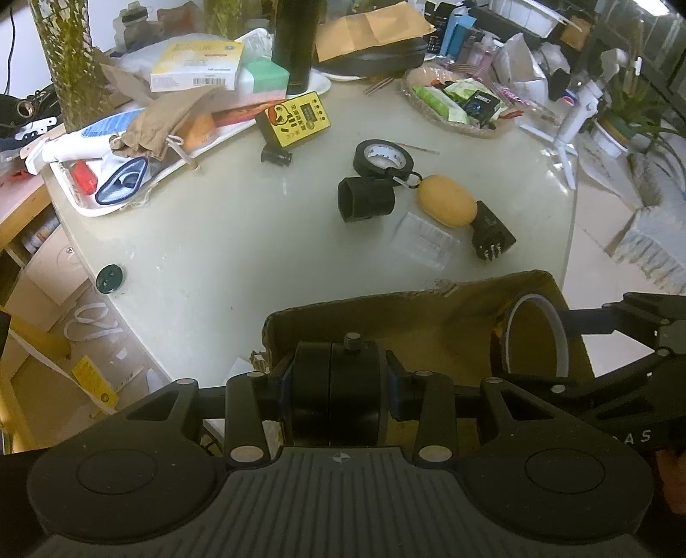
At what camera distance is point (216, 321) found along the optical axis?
0.250 meters

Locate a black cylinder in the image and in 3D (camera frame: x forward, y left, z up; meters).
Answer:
(365, 199), at (0.295, -0.024, 0.082)

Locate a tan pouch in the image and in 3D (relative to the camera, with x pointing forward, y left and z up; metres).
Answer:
(448, 206), at (0.315, -0.114, 0.084)

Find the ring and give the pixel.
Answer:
[560,330]

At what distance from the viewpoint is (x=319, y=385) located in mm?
107

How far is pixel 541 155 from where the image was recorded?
498 mm

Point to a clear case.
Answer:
(426, 240)

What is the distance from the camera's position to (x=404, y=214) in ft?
1.121

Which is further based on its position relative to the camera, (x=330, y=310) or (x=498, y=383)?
(x=330, y=310)

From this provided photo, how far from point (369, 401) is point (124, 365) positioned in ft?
2.370

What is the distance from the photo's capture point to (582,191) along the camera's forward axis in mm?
1006

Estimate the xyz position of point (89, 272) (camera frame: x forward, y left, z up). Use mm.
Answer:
(249, 252, 14)

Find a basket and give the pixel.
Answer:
(463, 128)

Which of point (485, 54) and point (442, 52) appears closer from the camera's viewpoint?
point (485, 54)

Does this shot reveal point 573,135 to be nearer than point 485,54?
Yes

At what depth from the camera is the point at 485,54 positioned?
0.560 metres

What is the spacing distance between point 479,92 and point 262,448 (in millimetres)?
618

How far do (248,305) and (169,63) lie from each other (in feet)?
1.054

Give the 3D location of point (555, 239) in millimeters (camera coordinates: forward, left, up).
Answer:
(381, -312, 67)

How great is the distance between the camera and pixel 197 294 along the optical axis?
0.850ft

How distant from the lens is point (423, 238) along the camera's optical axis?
1.080 feet

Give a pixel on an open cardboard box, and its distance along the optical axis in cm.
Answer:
[386,300], 20.1 cm

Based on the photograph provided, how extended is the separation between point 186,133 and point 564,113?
3.541ft
